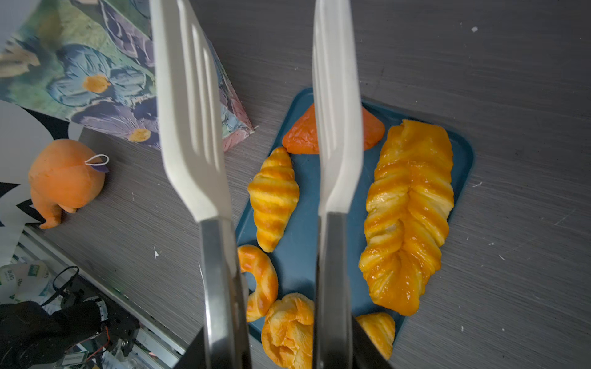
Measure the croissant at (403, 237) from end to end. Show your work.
True size: about 22.0 cm
Opposite edges: (390, 308), (425, 123)
Size in the image = sqrt((425 - 390)^2 + (308 - 123)^2) = 188 px
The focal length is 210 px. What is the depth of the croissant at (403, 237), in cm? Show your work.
Distance from the camera = focal length * true size / size in the image = 210 * 22.0 / 188 = 24.6 cm
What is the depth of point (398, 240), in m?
0.256
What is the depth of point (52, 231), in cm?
48.7
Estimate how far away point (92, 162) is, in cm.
40.3
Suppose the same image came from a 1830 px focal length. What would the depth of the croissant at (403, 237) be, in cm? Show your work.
Distance from the camera = focal length * true size / size in the image = 1830 * 22.0 / 188 = 214.1 cm
